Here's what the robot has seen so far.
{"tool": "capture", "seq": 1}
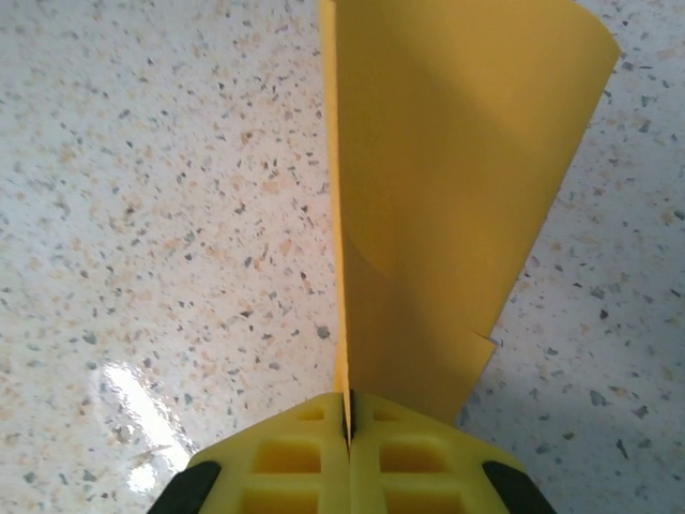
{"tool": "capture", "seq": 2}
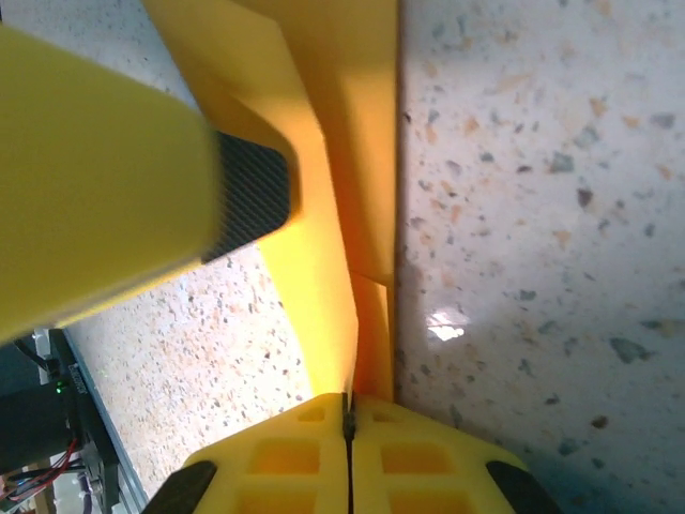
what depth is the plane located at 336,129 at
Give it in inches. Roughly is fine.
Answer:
3 inches
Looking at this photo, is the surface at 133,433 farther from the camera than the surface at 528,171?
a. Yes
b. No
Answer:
a
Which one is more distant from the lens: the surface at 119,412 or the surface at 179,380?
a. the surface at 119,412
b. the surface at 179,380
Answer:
a
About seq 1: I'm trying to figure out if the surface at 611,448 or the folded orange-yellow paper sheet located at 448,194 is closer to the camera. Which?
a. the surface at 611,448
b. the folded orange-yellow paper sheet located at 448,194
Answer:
a
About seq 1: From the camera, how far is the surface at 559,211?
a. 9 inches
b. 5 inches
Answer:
b
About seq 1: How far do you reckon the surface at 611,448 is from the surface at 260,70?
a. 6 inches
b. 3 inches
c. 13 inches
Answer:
a
